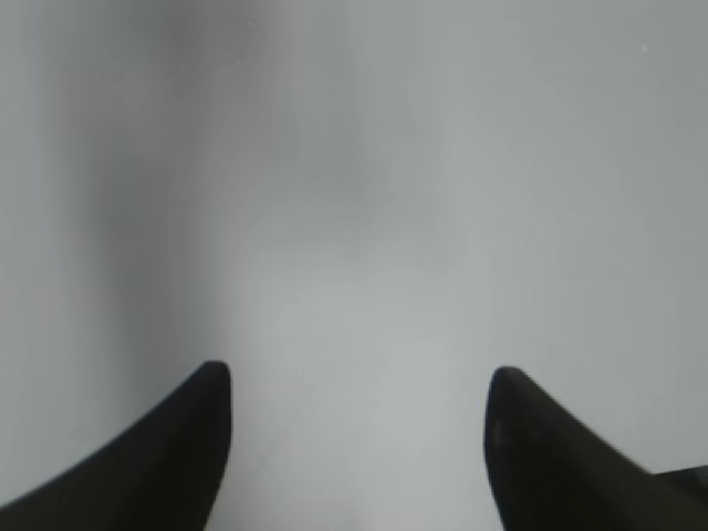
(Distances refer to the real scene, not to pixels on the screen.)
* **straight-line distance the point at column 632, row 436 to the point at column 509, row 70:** 0.201 metres
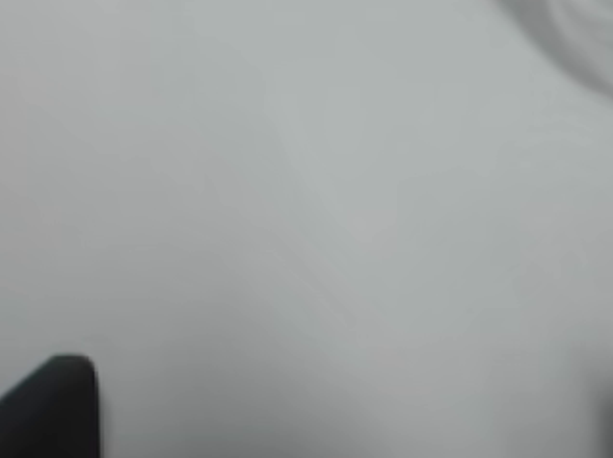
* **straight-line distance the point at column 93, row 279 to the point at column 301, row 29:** 0.064 metres
